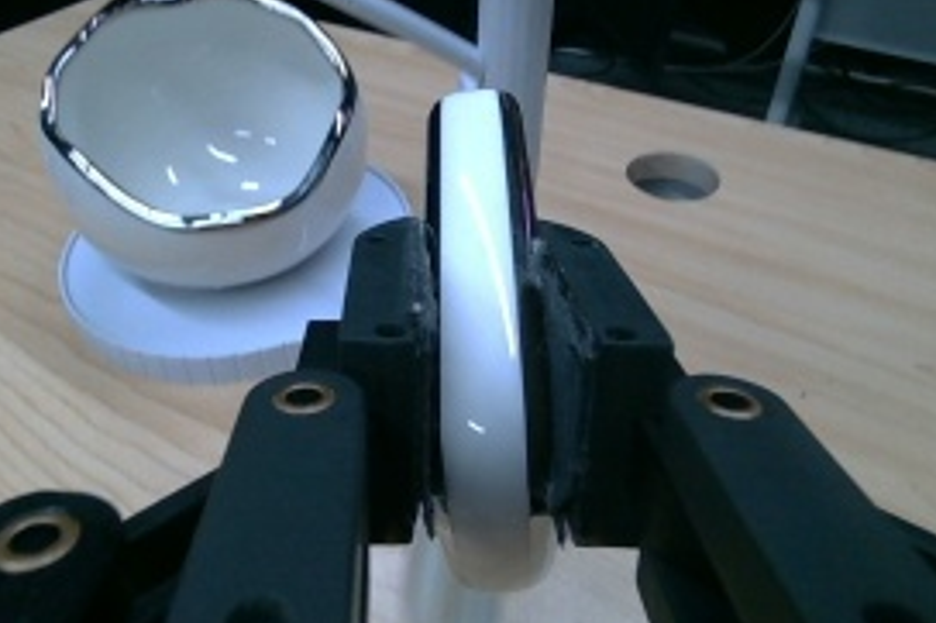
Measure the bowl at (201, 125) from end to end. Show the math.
Real size ≈ 13.2 cm
Opposite edges: (89, 20), (315, 247)
Size in the image = √((315 − 89)² + (247 − 20)²) = 320 px
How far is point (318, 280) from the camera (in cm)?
33.4
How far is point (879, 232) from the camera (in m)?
0.365
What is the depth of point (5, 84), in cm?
54.8
